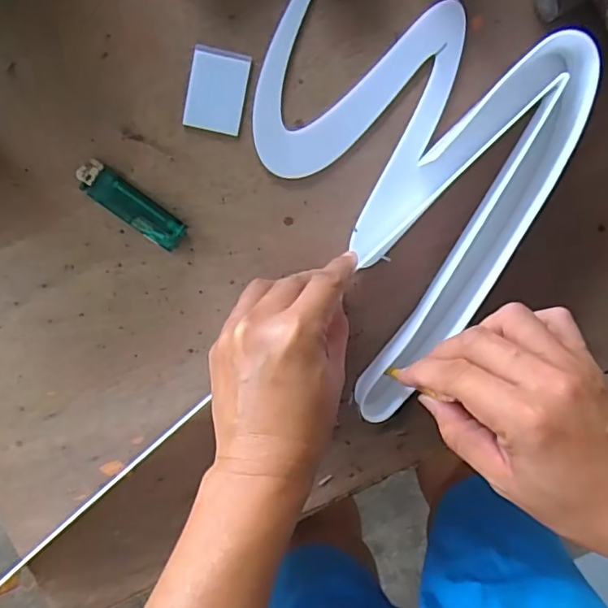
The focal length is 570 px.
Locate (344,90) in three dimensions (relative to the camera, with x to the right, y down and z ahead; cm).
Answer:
(2.8, -15.0, 40.0)

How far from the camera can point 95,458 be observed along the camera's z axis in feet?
1.405

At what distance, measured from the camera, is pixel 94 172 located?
0.387 metres

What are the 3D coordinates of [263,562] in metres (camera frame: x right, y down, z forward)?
(-0.021, 0.133, 0.294)

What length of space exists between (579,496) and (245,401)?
0.179 m

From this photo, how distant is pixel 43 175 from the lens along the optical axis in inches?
15.55

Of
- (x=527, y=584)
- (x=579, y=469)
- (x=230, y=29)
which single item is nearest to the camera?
(x=579, y=469)

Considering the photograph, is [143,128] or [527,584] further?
[527,584]

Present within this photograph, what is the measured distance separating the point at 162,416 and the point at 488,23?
1.196 feet

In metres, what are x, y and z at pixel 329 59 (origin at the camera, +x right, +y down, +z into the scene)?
(0.018, -0.170, 0.397)

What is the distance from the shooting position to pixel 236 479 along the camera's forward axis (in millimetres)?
312

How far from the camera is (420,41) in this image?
393 mm

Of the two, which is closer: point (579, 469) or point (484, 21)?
point (579, 469)

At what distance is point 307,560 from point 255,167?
0.467 m

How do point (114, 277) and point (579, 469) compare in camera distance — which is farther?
point (114, 277)

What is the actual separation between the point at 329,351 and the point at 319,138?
0.155 m

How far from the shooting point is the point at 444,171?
403 millimetres

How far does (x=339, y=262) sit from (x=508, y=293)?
5.82 inches

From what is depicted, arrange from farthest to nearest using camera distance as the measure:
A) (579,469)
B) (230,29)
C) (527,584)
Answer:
1. (527,584)
2. (230,29)
3. (579,469)

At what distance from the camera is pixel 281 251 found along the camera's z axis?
1.352ft

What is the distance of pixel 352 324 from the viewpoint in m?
0.421

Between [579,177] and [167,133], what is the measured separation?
299 millimetres

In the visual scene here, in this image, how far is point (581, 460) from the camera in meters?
0.280
